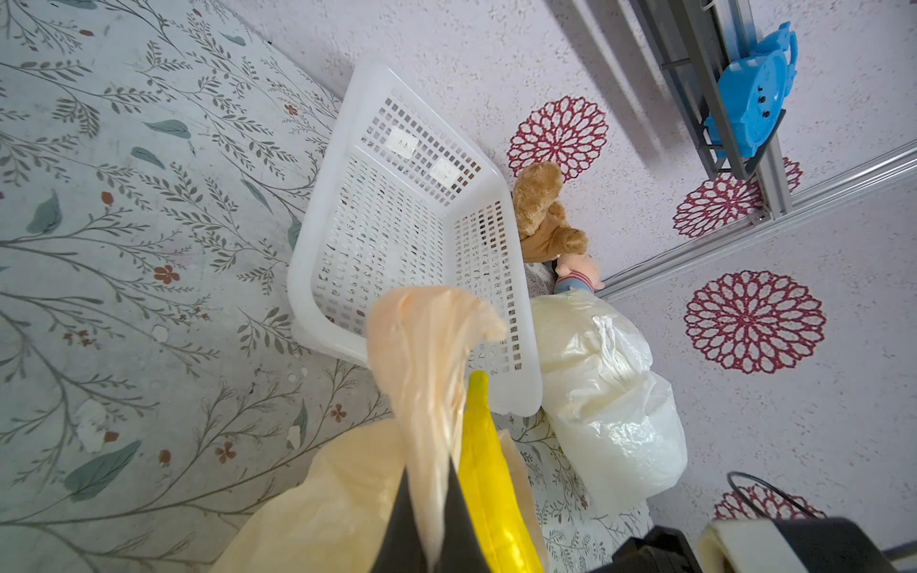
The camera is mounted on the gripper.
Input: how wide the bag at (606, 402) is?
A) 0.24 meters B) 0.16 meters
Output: B)
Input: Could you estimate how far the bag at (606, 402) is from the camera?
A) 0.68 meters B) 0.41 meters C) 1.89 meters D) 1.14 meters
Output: B)
